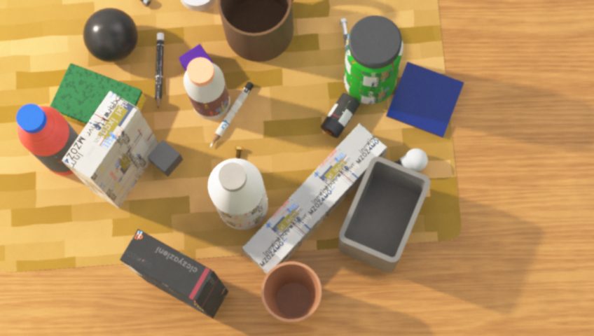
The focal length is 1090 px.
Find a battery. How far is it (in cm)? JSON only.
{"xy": [340, 115], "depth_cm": 131.5}
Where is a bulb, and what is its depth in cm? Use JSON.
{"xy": [414, 159], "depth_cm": 129.9}
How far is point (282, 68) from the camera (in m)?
1.357
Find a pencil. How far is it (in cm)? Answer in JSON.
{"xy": [159, 68], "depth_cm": 135.3}
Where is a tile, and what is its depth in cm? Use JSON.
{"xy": [424, 99], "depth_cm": 133.8}
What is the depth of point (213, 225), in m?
1.314
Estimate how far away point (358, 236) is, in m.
1.303
